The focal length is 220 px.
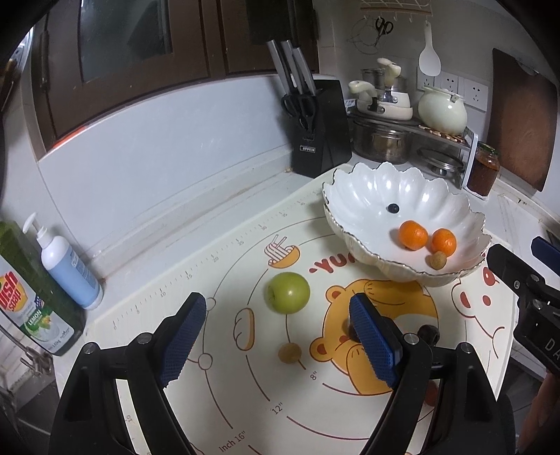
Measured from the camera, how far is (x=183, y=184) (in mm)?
378

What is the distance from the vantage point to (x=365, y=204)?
372 mm

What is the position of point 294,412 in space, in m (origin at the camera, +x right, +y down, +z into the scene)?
(0.017, 0.168, 0.157)

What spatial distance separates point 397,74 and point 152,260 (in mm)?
610

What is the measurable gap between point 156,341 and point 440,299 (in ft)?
1.03

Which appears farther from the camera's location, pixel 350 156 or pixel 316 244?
pixel 350 156

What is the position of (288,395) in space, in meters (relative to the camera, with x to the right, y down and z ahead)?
(0.011, 0.156, 0.171)

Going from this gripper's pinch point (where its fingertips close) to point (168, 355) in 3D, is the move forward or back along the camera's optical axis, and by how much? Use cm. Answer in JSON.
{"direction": "back", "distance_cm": 6.4}

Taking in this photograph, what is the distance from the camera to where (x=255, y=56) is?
390 mm

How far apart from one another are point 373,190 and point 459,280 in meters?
0.23

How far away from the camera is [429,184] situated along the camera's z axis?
344 millimetres

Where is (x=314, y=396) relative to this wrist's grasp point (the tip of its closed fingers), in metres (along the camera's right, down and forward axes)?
(0.036, 0.121, 0.037)

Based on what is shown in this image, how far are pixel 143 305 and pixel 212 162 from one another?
0.972 ft

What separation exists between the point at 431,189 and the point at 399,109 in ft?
0.92

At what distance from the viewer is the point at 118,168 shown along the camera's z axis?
269mm

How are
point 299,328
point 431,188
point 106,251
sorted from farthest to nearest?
point 431,188, point 106,251, point 299,328

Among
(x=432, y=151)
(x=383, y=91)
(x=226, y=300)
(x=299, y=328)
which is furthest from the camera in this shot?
(x=432, y=151)

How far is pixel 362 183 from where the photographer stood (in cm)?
37.6

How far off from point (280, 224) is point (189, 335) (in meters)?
0.30

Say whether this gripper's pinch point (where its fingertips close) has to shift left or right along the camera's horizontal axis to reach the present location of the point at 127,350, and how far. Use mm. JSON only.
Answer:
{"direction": "left", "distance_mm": 59}

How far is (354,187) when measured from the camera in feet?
1.22

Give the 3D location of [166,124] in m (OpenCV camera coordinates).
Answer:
(-0.192, -0.195, 0.297)

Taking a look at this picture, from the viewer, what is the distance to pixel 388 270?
21.3 centimetres

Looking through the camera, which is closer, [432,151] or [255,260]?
[255,260]

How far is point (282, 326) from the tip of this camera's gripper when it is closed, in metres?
0.12

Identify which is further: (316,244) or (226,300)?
(316,244)

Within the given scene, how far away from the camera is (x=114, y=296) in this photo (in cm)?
27.3
